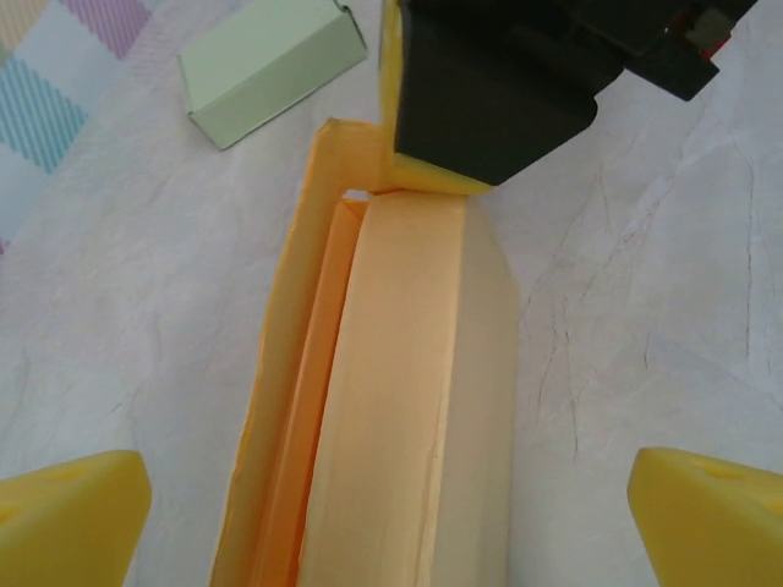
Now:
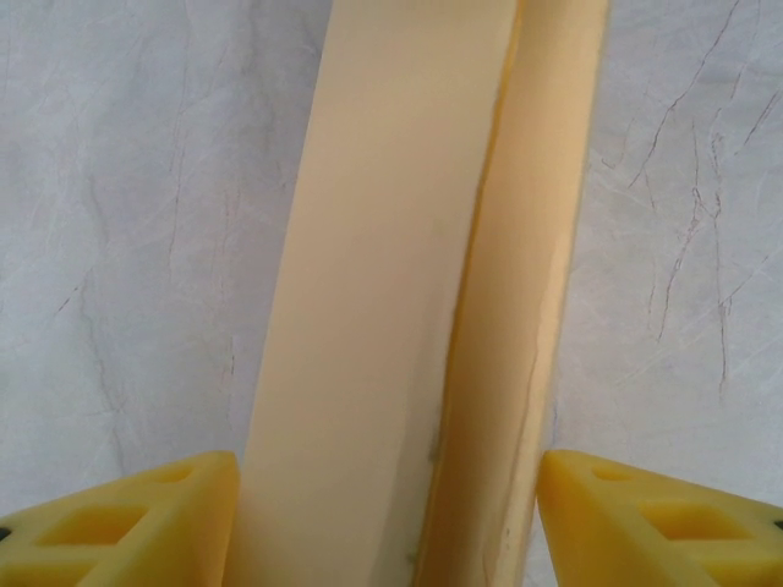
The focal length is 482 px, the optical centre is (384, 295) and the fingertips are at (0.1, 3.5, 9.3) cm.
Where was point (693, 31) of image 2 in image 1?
[548, 237]
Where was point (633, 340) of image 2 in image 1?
[519, 425]
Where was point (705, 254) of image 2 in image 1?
[561, 369]
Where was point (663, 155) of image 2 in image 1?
[534, 308]
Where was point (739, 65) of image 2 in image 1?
[574, 257]
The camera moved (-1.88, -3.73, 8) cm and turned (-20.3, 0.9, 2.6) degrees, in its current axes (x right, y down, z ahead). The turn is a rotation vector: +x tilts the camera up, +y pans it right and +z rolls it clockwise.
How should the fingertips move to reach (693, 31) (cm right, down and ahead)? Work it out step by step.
Match in image 1: (548, 237)
Lens distortion: small
Corrected for the turn = (548, 237) rotated by (20.3, -0.9, -2.6) degrees = (551, 40)
Parallax in x = 551 - 693 = -142 px
Pixels from centre = 551 - 384 = 167 px
Depth = (focal length × move right - pixels from centre × move ahead) / parallax = (482 × (-1.88) - 167 × 8) / (-142) = (-906.16 - 1336) / (-142) = -2242.16 / (-142) = 15.8 cm
Right of the camera ≈ 10.2 cm
Down from the camera ≈ -8.8 cm
From the fingertips = (right, down, depth) - fingertips = (10.2, -8.8, 15.8) - (0.1, 3.5, 9.3) = (10.1, -12.3, 6.5) cm
Between the fingers? no
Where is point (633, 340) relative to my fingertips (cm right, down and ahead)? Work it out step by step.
Match in image 1: (519, 425)
Lens distortion: small
Corrected for the turn = (519, 425) rotated by (20.3, -0.9, -2.6) degrees = (509, 245)
Parallax in x = 509 - 633 = -124 px
Pixels from centre = 509 - 384 = 125 px
Depth = (focal length × move right - pixels from centre × move ahead) / parallax = (482 × (-1.88) - 125 × 8) / (-124) = (-906.16 - 1000) / (-124) = -1906.16 / (-124) = 15.4 cm
Right of the camera = (x - centre x) × depth / focal length = (633 - 384) × 15.4 / 482 = 8.0 cm
Down from the camera = (y - centre y) × depth / focal length = (340 - 295) × 15.4 / 482 = 1.4 cm
From the fingertips = (right, down, depth) - fingertips = (8.0, 1.4, 15.4) - (0.1, 3.5, 9.3) = (7.9, -2.1, 6.1) cm
Between the fingers? no
